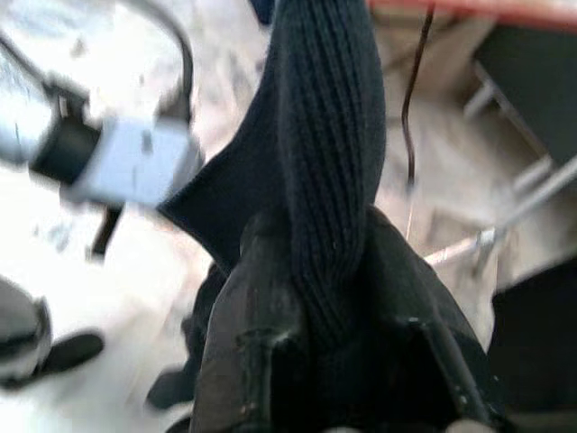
further back: point (241,185) or point (106,226): Point (106,226).
estimated depth of point (306,180): 2.4 inches.
distance point (296,171) to point (106,226): 9.1 inches.
